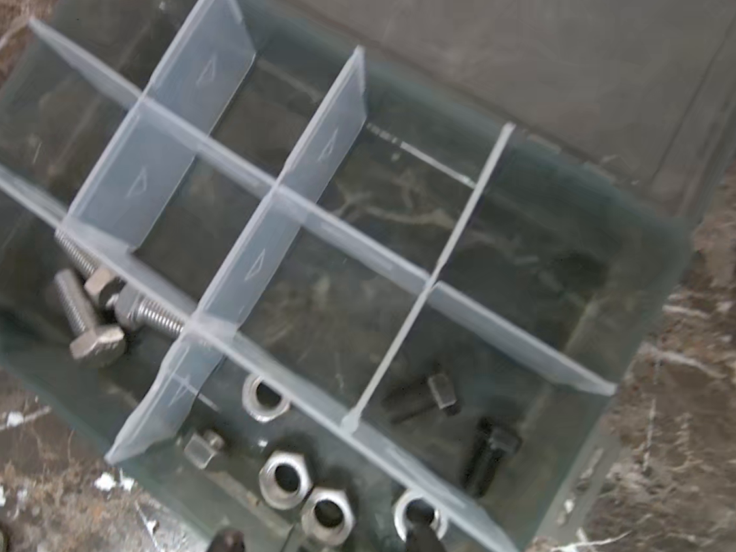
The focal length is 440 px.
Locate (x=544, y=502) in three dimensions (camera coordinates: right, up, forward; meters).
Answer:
(0.064, -0.079, 0.165)

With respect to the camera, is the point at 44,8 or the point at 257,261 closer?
the point at 257,261

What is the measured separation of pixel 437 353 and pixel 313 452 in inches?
3.01

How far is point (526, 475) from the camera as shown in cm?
18.7

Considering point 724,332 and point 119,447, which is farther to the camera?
point 724,332

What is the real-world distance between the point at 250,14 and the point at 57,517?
0.262 m

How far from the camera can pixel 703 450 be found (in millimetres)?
209

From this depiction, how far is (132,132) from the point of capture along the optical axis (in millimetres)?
190

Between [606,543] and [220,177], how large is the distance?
253 mm

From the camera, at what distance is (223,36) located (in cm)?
21.5

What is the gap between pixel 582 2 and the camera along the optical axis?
250 mm

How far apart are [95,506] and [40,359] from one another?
3.10 inches

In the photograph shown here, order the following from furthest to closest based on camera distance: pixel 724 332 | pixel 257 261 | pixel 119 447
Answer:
1. pixel 724 332
2. pixel 257 261
3. pixel 119 447

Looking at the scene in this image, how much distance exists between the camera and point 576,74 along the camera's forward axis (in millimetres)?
243

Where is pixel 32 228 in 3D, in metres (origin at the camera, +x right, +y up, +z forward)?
(-0.195, 0.026, 0.239)

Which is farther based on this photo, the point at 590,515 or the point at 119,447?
the point at 590,515

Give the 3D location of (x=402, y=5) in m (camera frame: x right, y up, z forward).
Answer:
(0.017, 0.139, 0.255)

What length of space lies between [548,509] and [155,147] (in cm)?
22.2

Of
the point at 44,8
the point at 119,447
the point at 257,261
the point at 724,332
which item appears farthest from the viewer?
the point at 44,8

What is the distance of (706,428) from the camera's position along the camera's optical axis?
0.690 feet

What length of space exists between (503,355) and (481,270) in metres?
0.040

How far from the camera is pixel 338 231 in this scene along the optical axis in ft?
0.613

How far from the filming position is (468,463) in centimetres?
20.9
